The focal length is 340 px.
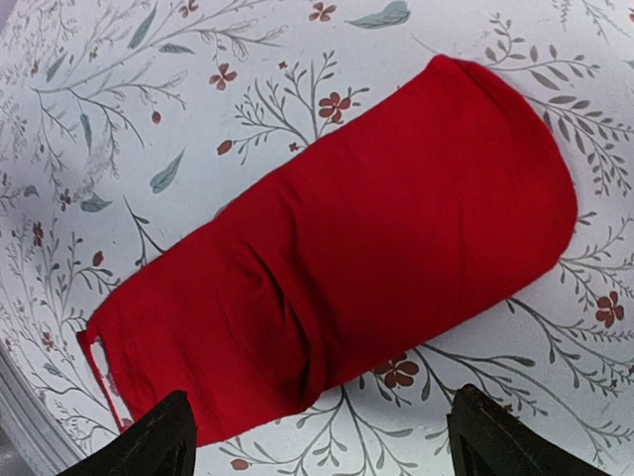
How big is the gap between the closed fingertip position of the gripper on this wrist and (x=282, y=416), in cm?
3.7

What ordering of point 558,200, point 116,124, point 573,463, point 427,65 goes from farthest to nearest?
point 116,124 > point 427,65 > point 558,200 > point 573,463

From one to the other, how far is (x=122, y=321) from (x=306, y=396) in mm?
97

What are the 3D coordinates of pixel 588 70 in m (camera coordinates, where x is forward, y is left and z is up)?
(0.097, -0.111, 0.068)

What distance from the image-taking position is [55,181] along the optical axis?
179 mm

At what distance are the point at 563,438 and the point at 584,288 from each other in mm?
64

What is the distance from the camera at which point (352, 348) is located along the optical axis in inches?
4.49

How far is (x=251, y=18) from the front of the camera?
0.14 metres

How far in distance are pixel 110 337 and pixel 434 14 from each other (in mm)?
212

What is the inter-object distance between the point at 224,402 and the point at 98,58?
225mm

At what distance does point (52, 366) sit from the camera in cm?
17.9

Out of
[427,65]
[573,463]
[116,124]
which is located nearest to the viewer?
[573,463]

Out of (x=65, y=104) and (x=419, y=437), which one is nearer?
(x=419, y=437)

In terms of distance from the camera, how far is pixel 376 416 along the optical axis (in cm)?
11.8

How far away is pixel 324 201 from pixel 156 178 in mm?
88

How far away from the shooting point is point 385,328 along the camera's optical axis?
111 millimetres

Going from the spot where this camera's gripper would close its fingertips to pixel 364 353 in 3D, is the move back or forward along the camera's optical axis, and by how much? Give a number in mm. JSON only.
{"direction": "forward", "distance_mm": 20}

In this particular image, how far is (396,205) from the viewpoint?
0.368 feet

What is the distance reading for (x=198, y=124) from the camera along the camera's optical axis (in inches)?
5.68

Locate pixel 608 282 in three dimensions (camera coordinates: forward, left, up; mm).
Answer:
(94, -110, -18)

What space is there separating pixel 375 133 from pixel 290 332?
78mm

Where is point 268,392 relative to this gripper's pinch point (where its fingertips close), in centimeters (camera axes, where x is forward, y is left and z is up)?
(2.6, 2.1, -0.8)

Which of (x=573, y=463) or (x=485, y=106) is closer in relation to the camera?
(x=573, y=463)

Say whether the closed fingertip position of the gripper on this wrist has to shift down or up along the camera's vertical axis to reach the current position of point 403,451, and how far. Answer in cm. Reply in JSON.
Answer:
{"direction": "down", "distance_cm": 3.4}

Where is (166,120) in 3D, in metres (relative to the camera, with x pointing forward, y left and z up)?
(0.150, 0.076, 0.057)

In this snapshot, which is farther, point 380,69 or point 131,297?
point 131,297

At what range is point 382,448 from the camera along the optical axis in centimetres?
11.6
